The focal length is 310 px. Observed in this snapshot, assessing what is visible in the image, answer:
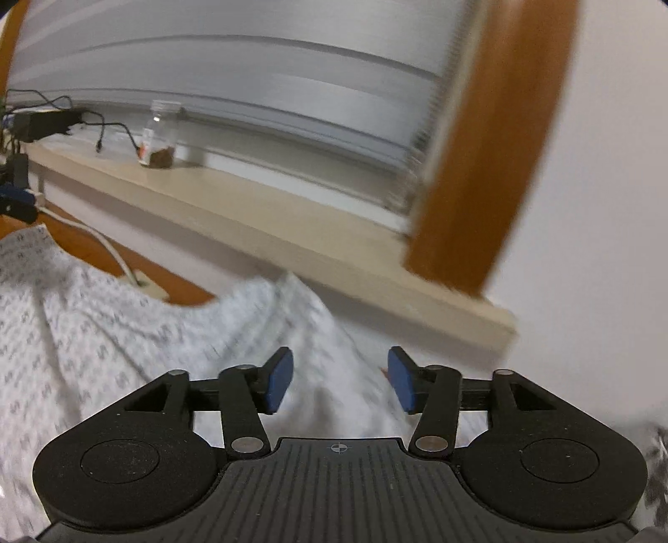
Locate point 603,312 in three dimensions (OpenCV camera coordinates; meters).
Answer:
(0.259, 0.038, 0.217)

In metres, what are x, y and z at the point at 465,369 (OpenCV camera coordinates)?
(0.130, 0.097, 0.281)

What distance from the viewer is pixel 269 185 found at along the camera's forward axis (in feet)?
1.223

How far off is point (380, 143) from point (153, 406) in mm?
296

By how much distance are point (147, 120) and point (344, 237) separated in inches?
14.16

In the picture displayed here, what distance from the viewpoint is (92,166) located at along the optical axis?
279mm

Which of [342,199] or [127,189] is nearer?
[127,189]

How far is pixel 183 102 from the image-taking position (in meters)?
0.323

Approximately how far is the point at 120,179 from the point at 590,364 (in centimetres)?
54.1

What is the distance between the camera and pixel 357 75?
279 millimetres

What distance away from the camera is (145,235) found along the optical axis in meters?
0.341

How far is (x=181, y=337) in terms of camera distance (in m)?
0.236

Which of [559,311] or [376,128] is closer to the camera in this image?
[559,311]

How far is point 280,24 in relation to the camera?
0.272m

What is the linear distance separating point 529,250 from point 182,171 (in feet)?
1.234

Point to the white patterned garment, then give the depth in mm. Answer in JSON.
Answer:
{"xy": [103, 342], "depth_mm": 201}

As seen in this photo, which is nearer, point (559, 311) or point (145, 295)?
point (559, 311)

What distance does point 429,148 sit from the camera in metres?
0.255
